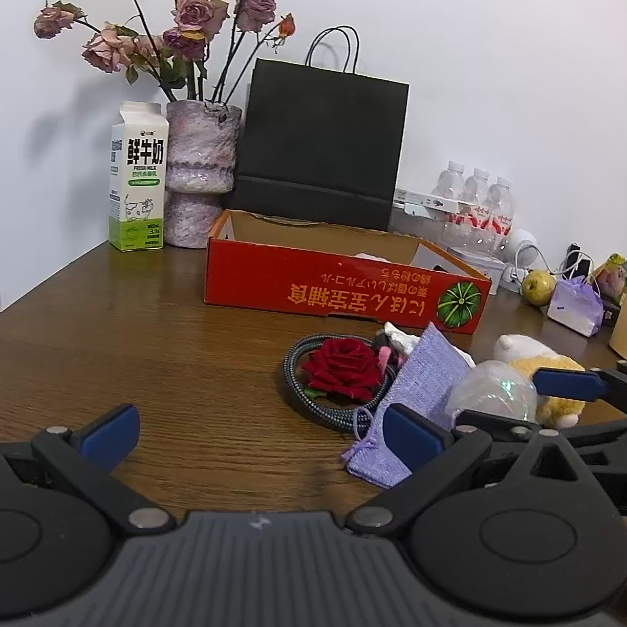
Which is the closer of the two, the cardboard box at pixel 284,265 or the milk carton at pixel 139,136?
the cardboard box
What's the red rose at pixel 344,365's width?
2.0 in
